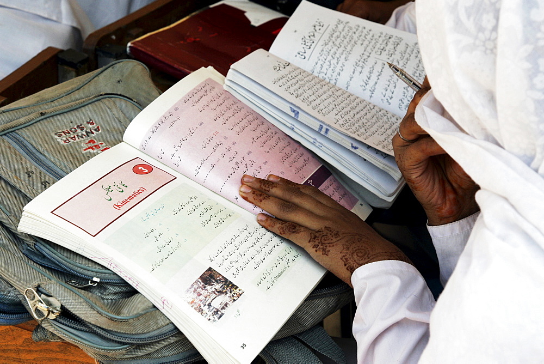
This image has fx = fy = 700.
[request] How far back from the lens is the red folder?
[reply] 85.0 centimetres
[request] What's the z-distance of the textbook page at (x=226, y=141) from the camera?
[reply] 63.4 centimetres
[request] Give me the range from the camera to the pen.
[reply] 62.3 centimetres
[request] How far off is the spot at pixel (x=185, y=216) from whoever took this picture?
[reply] 57.3 centimetres
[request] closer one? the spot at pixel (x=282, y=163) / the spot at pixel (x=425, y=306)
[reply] The spot at pixel (x=425, y=306)
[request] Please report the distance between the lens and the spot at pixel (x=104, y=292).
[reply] 54.6 centimetres
